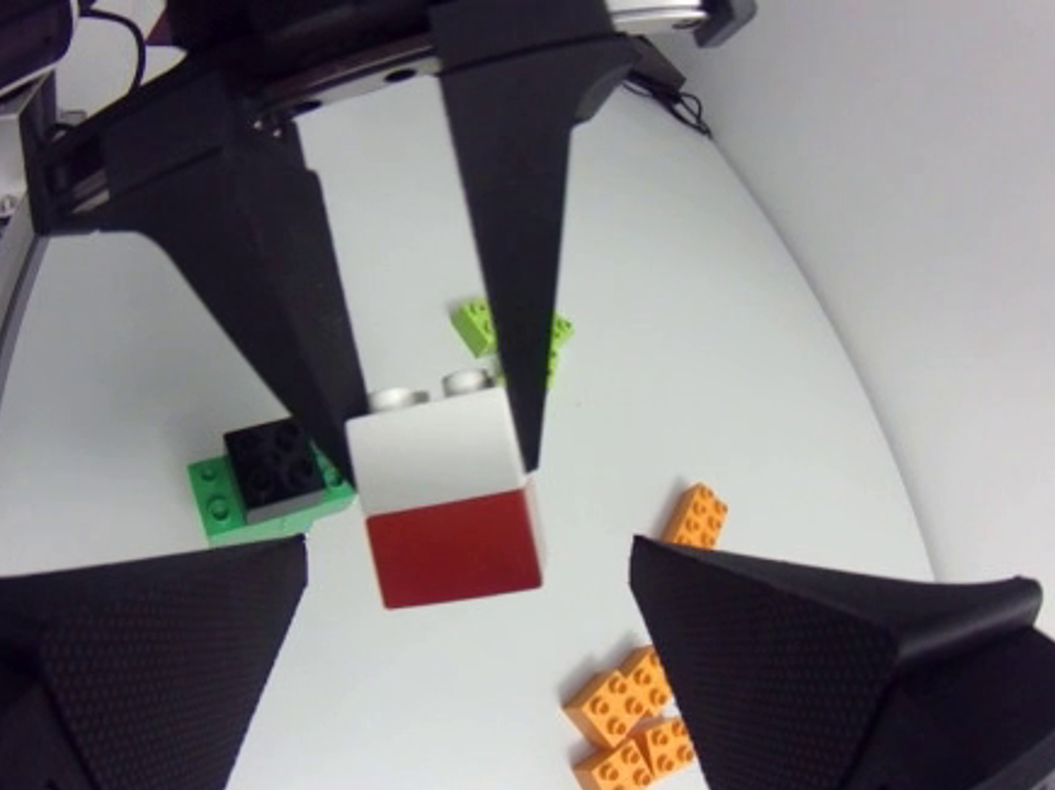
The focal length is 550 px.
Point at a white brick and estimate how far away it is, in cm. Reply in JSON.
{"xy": [432, 449], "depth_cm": 10.2}
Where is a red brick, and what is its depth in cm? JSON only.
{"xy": [452, 546], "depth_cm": 10.1}
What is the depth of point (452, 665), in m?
0.252
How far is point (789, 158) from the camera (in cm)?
70.5
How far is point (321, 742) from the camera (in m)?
0.208
